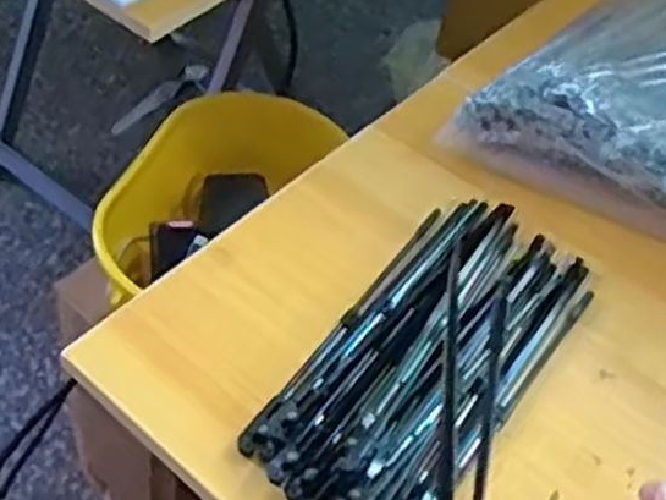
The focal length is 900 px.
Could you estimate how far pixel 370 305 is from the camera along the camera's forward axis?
432 mm

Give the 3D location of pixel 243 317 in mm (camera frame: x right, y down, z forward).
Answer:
(-43, 31, 432)

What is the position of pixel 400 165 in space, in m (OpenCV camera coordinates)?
(0.036, -0.047, 0.492)

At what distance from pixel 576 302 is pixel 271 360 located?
0.154m

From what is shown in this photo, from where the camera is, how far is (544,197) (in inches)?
19.63

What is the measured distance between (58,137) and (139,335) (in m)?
0.881

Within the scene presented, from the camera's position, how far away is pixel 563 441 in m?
0.407

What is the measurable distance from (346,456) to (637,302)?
181 mm

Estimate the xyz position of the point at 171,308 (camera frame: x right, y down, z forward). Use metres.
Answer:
(-0.078, 0.027, 0.430)

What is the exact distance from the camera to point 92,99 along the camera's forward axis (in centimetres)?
127.8

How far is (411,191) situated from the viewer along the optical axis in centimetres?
48.4

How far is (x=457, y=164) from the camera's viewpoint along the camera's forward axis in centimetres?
49.9

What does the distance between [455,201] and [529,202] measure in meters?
0.042

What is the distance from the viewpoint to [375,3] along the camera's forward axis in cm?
158.5

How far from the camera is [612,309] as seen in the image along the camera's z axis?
18.05 inches

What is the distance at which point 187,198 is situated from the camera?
2.514 feet
